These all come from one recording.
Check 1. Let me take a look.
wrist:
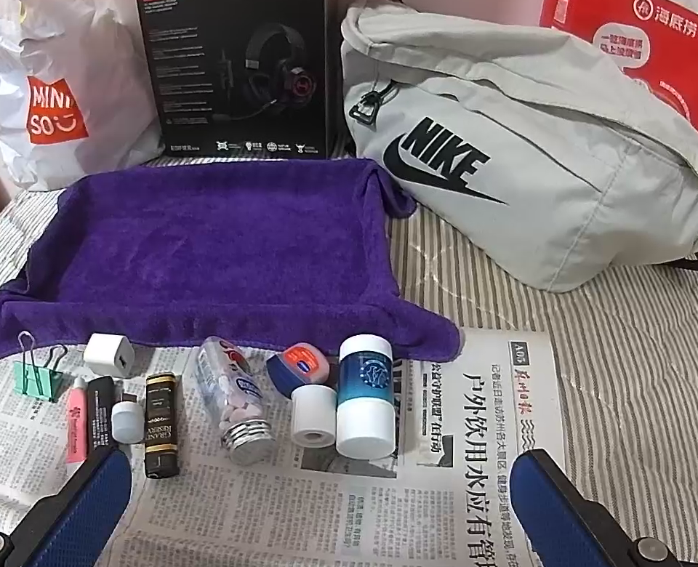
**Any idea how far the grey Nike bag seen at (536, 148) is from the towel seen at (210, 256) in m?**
0.297 meters

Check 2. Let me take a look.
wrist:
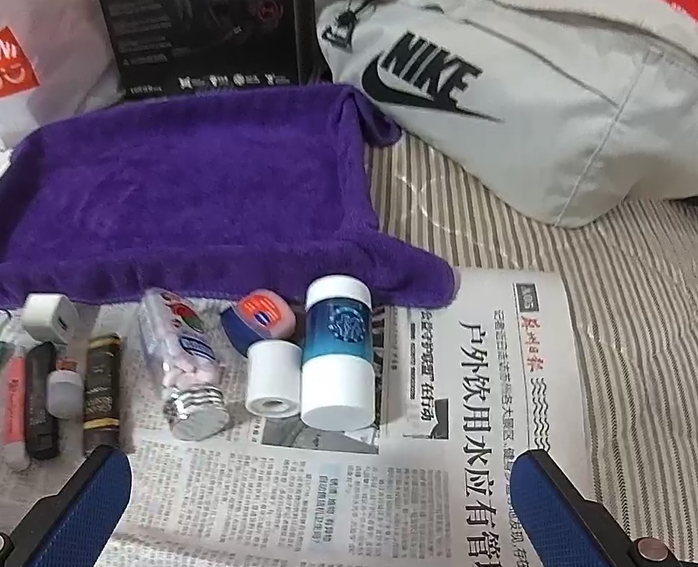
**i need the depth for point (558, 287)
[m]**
0.264 meters

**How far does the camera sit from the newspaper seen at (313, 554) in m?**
0.173 meters

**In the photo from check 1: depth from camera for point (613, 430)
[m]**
0.280 meters

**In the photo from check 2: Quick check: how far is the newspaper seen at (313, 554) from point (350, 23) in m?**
0.415 meters

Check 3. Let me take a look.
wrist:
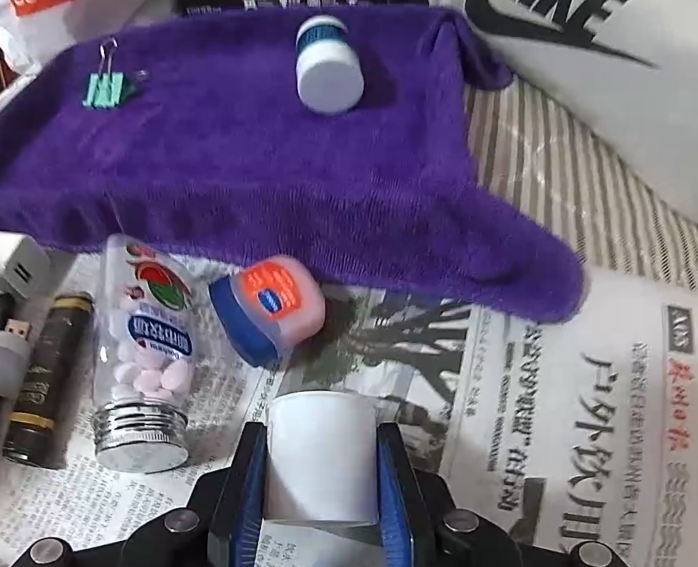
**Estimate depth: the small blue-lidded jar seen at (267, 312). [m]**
0.148 meters

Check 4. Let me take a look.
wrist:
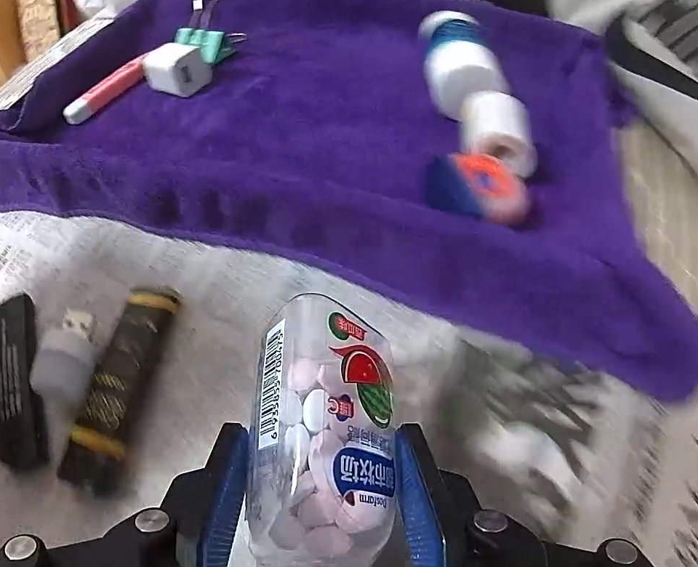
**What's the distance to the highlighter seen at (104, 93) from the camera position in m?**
0.242 meters

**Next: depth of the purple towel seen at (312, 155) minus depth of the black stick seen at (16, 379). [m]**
0.069 meters

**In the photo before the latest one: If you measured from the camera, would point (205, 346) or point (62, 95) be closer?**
point (205, 346)

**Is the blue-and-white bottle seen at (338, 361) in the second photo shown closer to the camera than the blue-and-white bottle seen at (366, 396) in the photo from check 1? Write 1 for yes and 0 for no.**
1

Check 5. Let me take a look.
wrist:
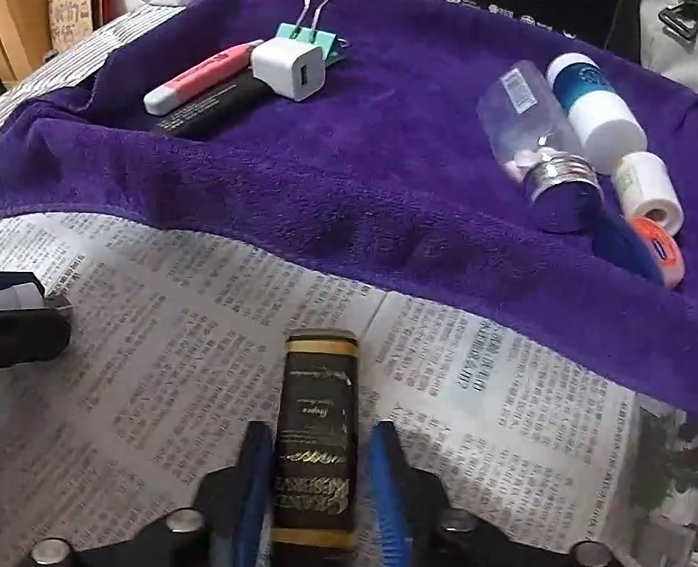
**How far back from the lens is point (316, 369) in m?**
0.128 meters

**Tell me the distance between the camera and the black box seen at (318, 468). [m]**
0.110 meters

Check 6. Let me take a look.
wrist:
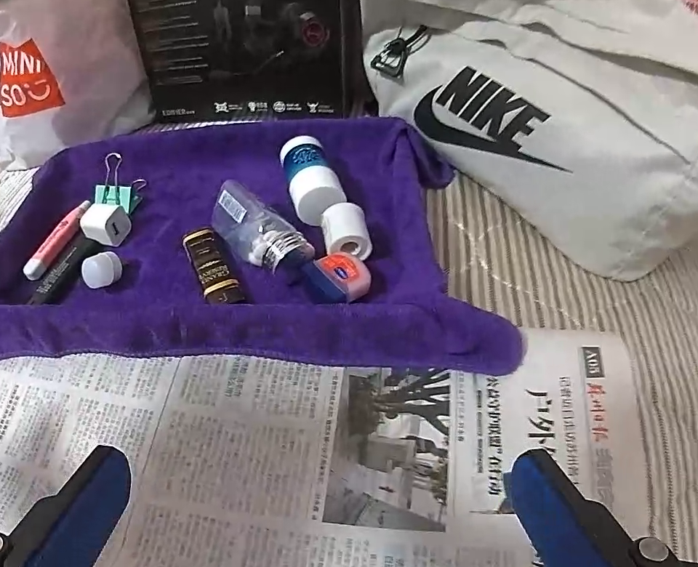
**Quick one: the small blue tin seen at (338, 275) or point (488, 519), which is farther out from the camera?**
the small blue tin seen at (338, 275)

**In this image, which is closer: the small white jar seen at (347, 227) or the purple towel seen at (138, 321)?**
the purple towel

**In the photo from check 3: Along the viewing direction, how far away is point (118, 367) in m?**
0.124 meters

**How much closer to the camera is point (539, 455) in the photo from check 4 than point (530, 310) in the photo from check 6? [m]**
0.151 meters

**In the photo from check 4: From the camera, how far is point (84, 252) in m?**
0.182 meters

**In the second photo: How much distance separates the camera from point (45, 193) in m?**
0.349 meters

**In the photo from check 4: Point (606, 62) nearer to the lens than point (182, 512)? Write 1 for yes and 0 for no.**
0

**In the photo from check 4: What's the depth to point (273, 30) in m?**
0.285 meters

